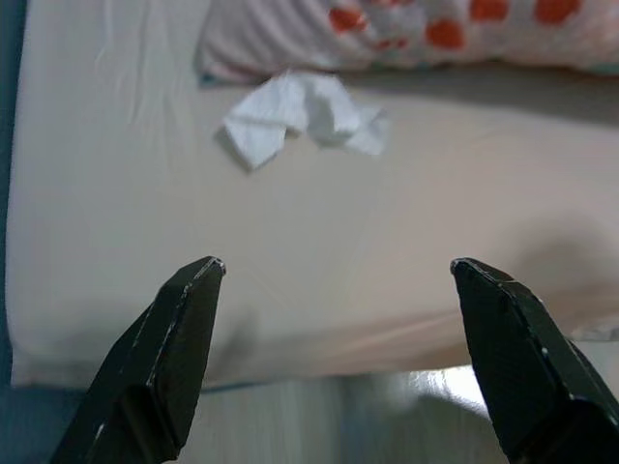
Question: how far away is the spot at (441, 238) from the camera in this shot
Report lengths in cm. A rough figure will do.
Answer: ~30 centimeters

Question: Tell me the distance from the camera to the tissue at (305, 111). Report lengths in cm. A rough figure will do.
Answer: ~34 centimeters

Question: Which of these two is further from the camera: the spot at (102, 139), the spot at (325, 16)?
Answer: the spot at (102, 139)

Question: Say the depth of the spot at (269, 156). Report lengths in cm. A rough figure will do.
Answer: ~33 centimeters

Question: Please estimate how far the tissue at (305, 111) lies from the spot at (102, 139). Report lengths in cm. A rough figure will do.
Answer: ~20 centimeters

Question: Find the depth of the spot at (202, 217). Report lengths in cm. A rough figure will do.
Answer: ~33 centimeters

